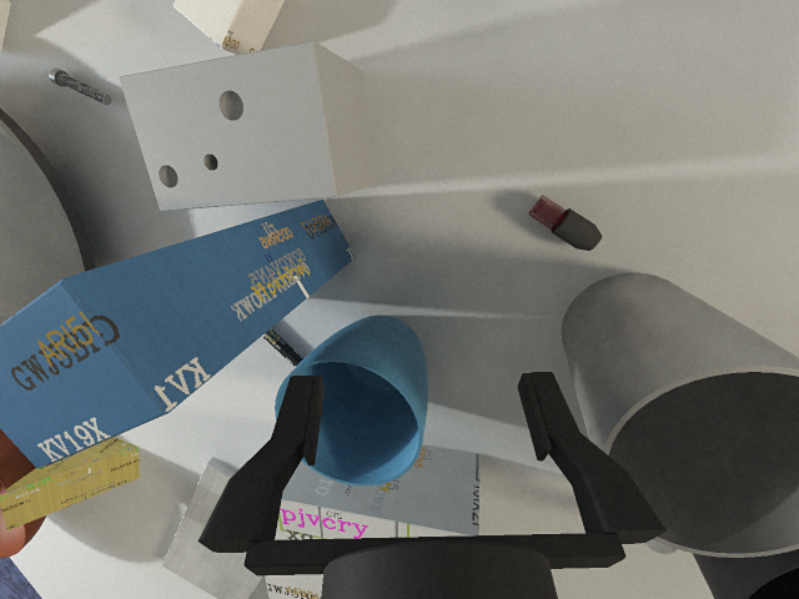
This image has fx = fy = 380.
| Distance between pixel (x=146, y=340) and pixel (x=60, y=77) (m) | 0.24 |
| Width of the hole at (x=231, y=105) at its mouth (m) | 0.01 |
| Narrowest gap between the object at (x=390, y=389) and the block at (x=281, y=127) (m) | 0.07 |
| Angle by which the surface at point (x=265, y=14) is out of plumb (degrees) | 0 |
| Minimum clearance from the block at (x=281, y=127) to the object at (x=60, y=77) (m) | 0.07 |
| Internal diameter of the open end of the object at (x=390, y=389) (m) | 0.07 |
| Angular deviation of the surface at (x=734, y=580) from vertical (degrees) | 1 |
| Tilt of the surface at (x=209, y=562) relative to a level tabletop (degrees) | 0 |
